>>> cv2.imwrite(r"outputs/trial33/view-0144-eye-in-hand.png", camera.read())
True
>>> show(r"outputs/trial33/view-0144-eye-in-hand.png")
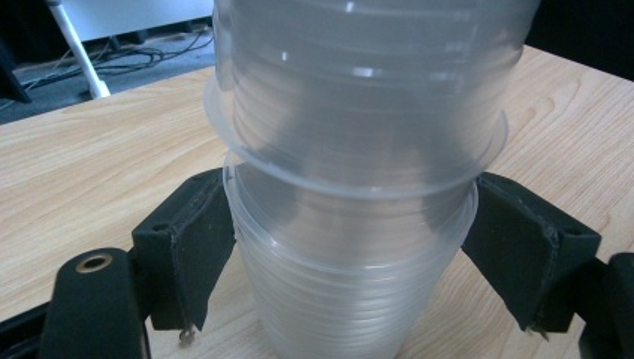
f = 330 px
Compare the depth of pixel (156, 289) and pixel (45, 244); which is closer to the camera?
The nearer one is pixel (156, 289).
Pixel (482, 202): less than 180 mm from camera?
yes
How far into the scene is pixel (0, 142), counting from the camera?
Its depth is about 252 mm.
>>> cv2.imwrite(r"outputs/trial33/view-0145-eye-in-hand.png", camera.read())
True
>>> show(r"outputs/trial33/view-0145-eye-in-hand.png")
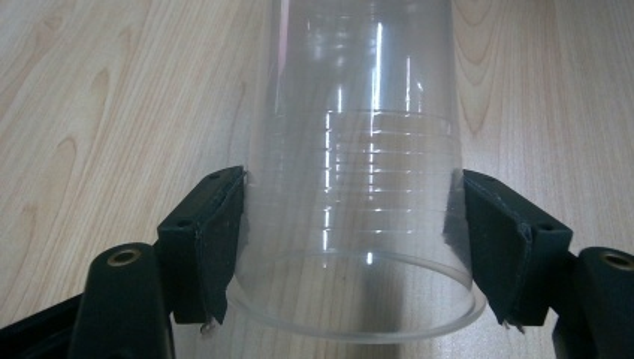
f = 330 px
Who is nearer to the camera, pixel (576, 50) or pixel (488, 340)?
Closer: pixel (488, 340)
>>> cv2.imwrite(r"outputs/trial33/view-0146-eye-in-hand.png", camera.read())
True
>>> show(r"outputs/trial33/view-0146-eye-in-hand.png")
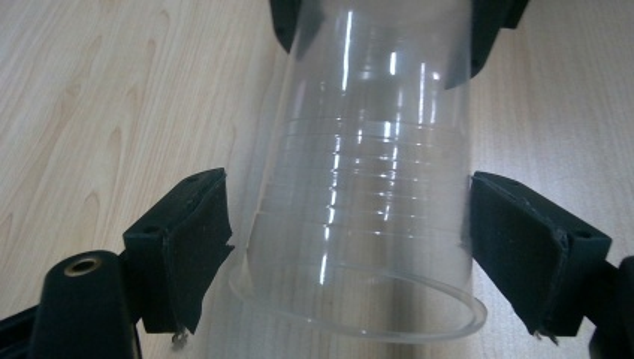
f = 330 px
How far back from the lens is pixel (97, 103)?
Approximately 249 mm.
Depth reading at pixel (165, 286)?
67 mm from the camera.
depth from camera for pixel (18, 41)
Somewhere near 308 mm.
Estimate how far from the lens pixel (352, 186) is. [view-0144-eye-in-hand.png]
I'd say 77 mm.
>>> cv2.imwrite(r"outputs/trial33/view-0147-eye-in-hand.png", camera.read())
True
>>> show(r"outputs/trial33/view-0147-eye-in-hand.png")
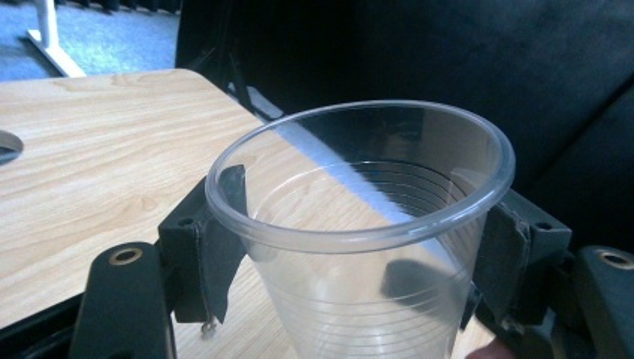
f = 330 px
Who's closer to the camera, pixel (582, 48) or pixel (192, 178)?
Should be pixel (192, 178).
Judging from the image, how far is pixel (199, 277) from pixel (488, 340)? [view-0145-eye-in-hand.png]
~118 mm
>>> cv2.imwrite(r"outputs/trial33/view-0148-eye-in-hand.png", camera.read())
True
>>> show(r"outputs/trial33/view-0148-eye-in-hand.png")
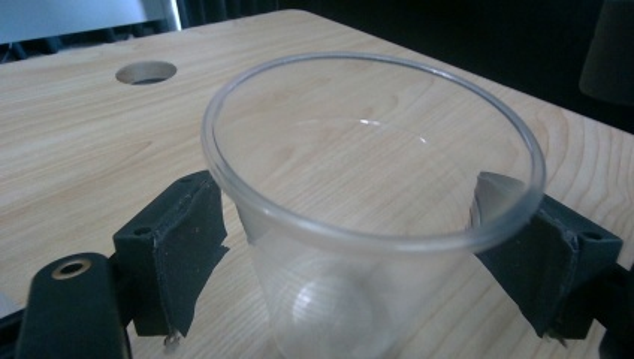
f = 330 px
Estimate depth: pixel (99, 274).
60 mm or so.
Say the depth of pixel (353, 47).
Approximately 361 mm.
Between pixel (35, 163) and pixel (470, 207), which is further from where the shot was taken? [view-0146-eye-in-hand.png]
Pixel (35, 163) is the farther one.
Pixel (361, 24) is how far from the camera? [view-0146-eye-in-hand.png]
Depth: 101 mm.
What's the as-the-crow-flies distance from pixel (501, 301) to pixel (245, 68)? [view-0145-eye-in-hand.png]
It comes to 175 mm.
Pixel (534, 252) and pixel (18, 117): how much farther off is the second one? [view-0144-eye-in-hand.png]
Around 1253 mm deeper.
